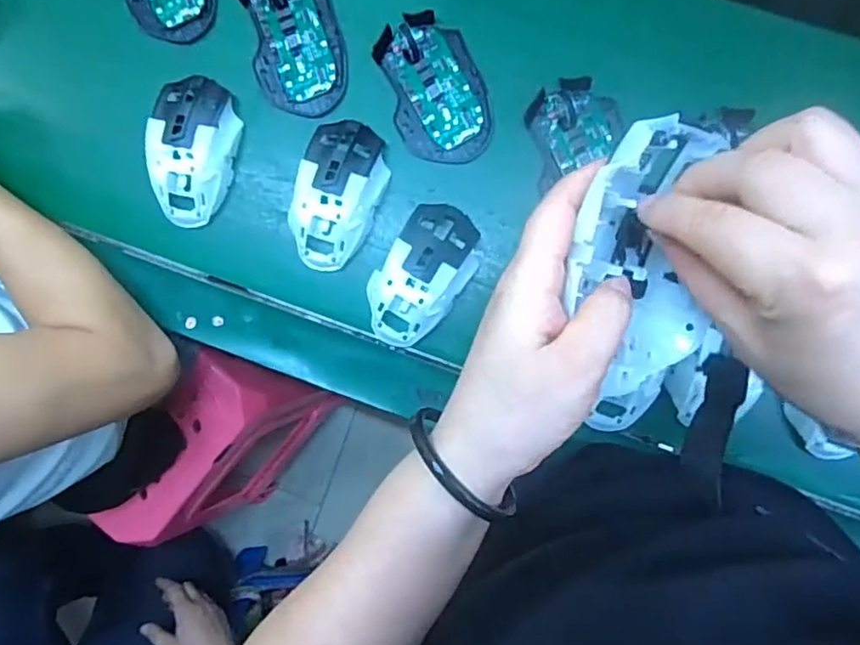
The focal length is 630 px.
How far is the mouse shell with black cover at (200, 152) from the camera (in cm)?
50.8
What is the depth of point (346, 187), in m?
0.481
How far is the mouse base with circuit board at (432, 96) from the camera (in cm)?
49.0
